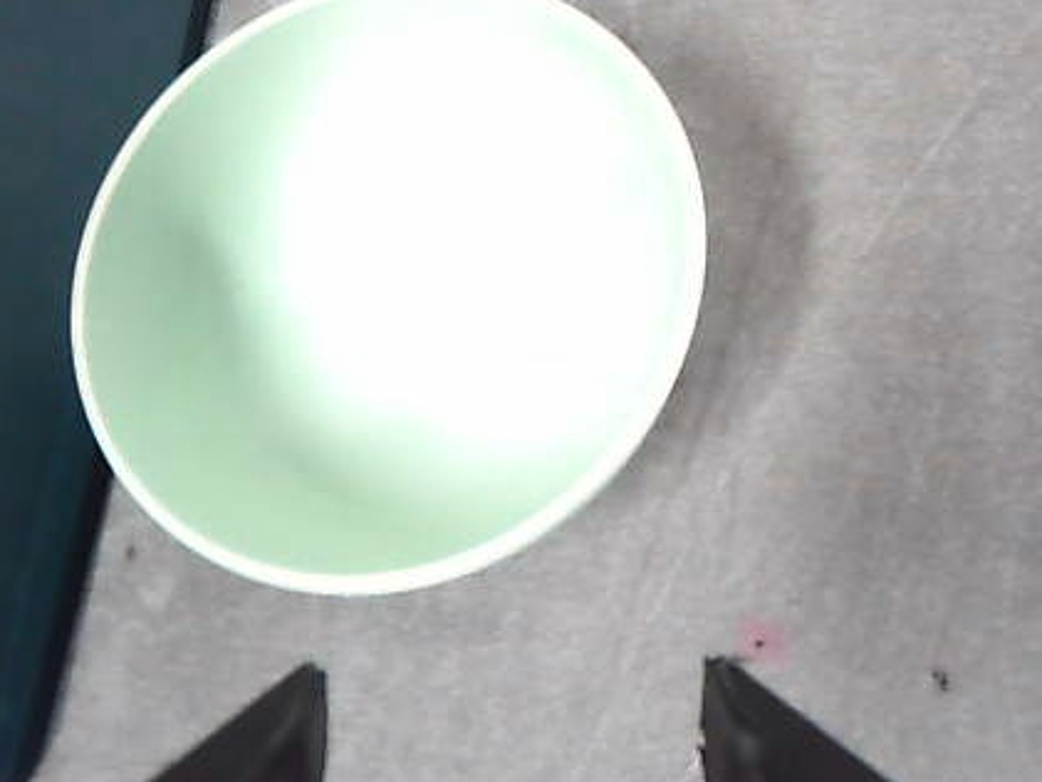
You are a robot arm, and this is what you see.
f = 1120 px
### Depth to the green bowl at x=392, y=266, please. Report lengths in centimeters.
The depth is 29.4 cm.

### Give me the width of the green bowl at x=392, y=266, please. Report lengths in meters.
0.136 m, roughly.

